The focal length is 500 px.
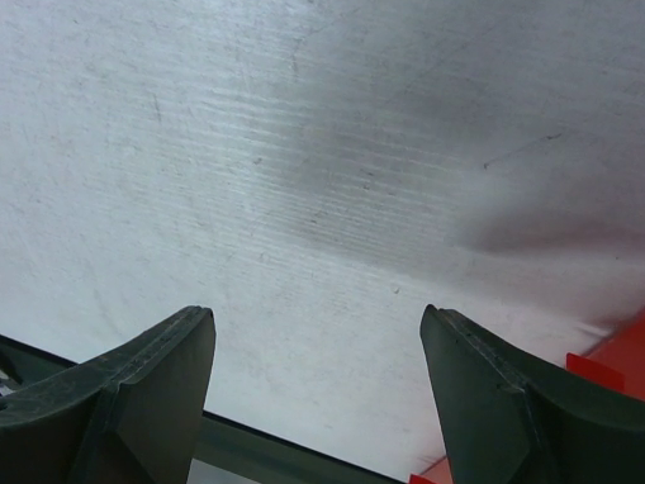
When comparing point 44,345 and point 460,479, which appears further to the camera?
point 44,345

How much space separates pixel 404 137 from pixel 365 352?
0.407 ft

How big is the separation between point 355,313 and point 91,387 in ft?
0.46

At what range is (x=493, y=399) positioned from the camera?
0.293ft

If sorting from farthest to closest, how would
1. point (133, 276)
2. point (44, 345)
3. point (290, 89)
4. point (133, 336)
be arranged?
1. point (44, 345)
2. point (133, 336)
3. point (133, 276)
4. point (290, 89)

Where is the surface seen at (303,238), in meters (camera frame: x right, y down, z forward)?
(-0.007, -0.001, 0.184)

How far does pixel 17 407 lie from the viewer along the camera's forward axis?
0.07 m

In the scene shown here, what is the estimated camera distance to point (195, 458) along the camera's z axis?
0.50 metres

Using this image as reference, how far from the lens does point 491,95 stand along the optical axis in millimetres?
120

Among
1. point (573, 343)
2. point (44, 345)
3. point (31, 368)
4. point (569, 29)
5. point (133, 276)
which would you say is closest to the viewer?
point (569, 29)

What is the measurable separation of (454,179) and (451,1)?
50 mm

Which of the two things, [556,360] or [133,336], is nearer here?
[556,360]

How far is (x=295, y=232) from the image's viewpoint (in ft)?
0.60

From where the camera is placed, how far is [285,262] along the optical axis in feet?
0.65

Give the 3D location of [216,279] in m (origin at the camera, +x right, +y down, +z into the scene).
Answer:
(-0.048, 0.017, 0.226)

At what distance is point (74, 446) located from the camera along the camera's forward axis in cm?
6.5

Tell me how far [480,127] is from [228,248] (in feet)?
0.38

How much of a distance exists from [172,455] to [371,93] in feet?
0.33

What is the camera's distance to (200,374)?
0.430 ft

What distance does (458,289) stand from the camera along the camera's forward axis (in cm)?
17.7

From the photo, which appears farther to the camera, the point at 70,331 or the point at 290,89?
the point at 70,331

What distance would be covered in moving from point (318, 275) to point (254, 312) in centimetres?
5.4

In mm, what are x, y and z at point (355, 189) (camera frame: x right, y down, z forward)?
(10, -17, 158)
